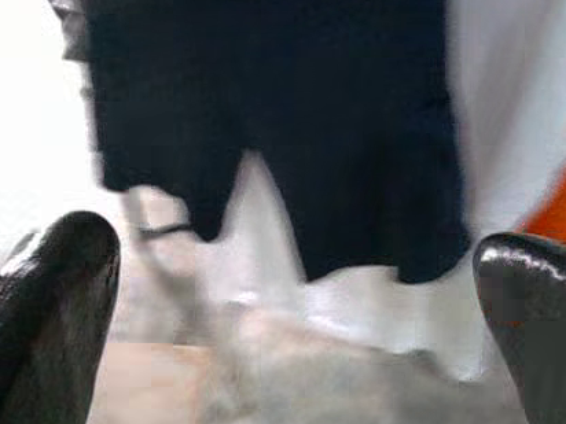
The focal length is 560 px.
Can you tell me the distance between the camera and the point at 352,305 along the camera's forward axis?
2.389 feet

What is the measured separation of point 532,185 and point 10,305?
0.552 metres

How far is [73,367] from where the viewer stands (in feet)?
0.253

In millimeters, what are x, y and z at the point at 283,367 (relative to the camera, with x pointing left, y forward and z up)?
(-1, 902, -251)

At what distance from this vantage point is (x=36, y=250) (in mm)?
80

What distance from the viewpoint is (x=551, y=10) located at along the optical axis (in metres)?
0.474

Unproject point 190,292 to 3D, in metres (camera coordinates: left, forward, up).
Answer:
(0.169, 1.011, -0.147)

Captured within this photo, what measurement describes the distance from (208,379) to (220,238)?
30.3 centimetres

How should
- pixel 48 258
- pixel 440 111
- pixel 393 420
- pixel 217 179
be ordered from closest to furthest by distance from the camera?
pixel 48 258, pixel 440 111, pixel 217 179, pixel 393 420

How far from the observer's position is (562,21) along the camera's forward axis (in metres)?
0.476

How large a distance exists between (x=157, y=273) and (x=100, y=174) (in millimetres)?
400

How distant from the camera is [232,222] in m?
0.697

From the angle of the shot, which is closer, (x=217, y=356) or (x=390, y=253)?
(x=390, y=253)

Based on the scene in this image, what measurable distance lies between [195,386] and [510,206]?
1.835 feet

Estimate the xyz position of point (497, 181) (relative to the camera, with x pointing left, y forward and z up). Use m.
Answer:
(-0.211, 0.550, 0.030)

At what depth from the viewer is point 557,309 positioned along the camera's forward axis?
0.258 ft

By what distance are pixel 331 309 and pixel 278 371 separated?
0.701 feet

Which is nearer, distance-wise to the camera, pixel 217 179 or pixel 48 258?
pixel 48 258

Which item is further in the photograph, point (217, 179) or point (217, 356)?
point (217, 356)

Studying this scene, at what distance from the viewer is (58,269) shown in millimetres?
76

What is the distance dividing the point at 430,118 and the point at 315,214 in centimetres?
15.4

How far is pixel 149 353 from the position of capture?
3.004 ft

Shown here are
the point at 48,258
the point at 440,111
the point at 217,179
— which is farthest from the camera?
the point at 217,179
